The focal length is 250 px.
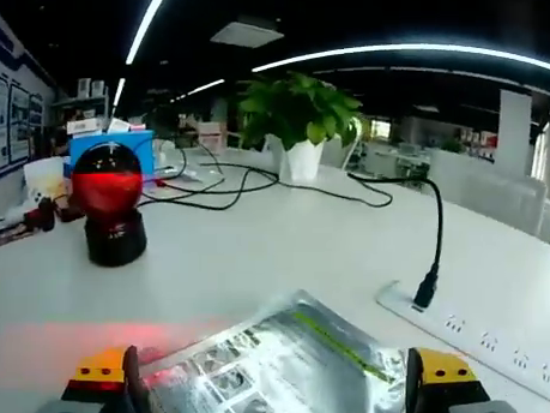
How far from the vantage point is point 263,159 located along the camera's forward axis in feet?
3.660

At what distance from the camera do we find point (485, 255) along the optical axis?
31.2 cm

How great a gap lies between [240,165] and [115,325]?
31.09 inches

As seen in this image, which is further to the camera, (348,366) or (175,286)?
(175,286)

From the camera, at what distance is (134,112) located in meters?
5.348

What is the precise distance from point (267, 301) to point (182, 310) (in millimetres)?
75

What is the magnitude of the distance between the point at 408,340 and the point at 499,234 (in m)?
0.467

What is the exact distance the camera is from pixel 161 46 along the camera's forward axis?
12.715ft

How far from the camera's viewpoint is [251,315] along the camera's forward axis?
195 mm

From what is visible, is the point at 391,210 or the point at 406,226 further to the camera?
the point at 391,210

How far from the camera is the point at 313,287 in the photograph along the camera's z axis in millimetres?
238

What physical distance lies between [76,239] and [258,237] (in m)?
0.287

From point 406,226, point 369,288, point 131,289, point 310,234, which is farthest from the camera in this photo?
point 406,226

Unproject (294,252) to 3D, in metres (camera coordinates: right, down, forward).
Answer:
(0.023, 0.056, 0.306)

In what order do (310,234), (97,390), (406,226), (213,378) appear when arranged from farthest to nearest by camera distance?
(406,226) → (310,234) → (213,378) → (97,390)

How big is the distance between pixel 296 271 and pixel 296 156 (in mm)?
459

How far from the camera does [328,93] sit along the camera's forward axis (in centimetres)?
58.7

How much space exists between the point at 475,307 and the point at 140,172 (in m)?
0.399

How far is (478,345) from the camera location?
0.472 ft

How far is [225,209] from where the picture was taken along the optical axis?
1.478 ft

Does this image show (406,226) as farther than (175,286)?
Yes

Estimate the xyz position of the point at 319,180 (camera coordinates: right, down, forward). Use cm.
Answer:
(13.0, -7.6, 73.7)

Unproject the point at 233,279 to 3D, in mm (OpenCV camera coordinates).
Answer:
(-42, 72, 246)
